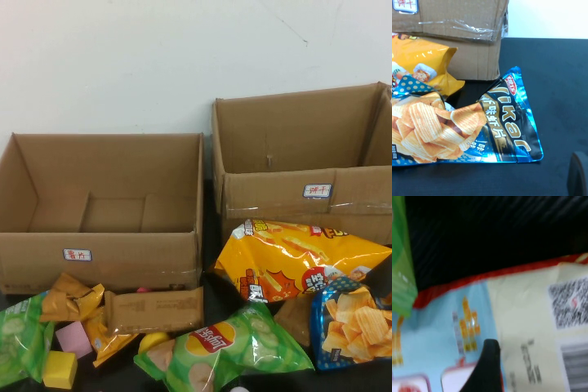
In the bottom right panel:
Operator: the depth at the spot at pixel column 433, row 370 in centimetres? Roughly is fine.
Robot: 12
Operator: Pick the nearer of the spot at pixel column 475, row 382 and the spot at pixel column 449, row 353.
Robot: spot at pixel column 475, row 382
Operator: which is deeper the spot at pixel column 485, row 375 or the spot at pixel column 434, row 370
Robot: spot at pixel column 434, row 370
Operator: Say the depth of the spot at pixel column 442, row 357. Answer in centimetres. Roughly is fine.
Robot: 12
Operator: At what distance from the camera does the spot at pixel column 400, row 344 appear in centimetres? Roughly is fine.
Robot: 12
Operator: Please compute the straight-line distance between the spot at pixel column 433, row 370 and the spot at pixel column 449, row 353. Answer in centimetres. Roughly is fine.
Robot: 1
